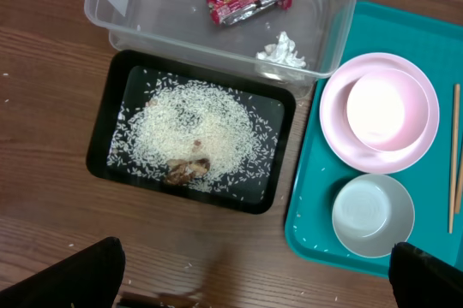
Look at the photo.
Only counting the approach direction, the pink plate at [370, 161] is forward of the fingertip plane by 31.2 cm.
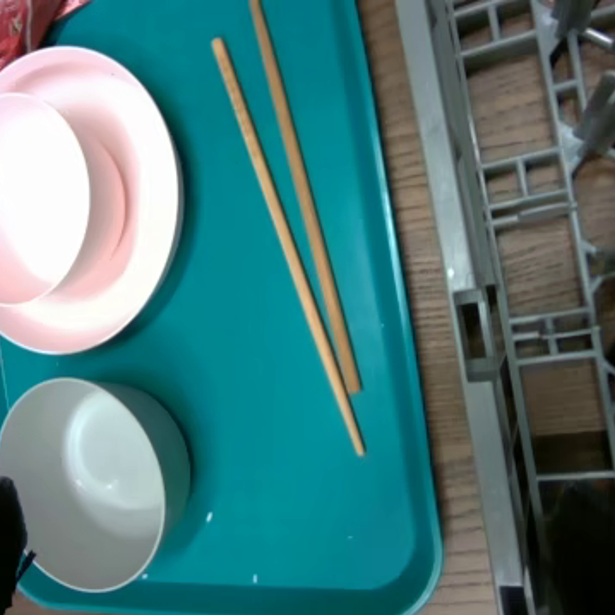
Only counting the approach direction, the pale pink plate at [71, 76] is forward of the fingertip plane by 28.4 cm.
